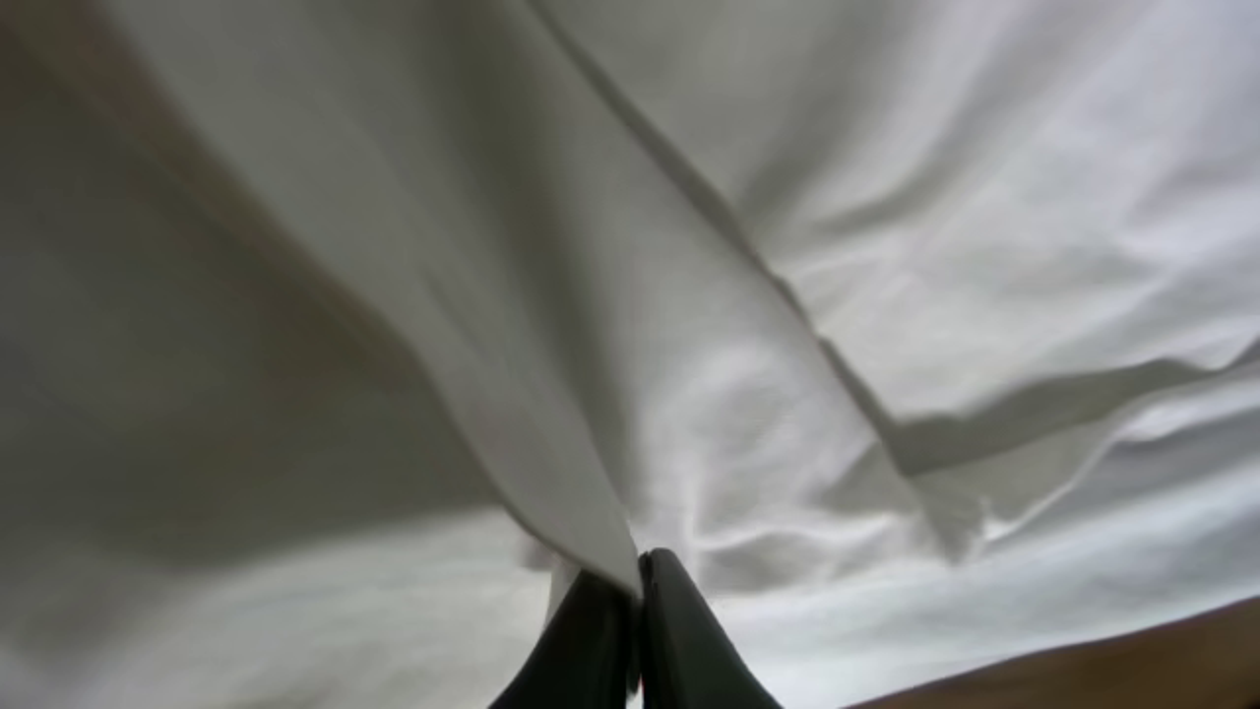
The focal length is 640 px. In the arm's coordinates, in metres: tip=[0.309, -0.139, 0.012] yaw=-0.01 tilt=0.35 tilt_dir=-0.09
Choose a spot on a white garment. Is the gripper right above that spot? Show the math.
White garment: pixel (798, 258)
Going straight down, the gripper lands at: (591, 498)
Offset right in the picture ≈ 0.036 m
Offset up in the picture ≈ 0.040 m
Picture right, in the arm's axes = (cos(yaw), sin(yaw)) = (cos(-0.01), sin(-0.01)) = (1.000, -0.010)
Picture up, in the arm's axes = (-sin(yaw), cos(yaw)) = (0.010, 1.000)
Move = offset right × picture right + offset up × picture up = 0.036 × (1.000, -0.010) + 0.040 × (0.010, 1.000) = (0.036, 0.040) m
New position = tip + move = (0.309, -0.139) + (0.036, 0.040) = (0.345, -0.099) m
Distance to move = √(0.036² + 0.040²) = 0.054 m
Lined up (within 0.02 m)? 0.054 ≥ 0.02, so no
